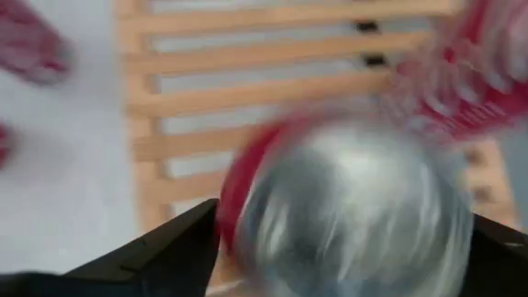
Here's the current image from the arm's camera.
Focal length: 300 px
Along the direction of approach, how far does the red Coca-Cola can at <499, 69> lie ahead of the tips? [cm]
2.0
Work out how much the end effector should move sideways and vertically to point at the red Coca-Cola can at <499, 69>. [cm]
6.7 right, then 5.0 up
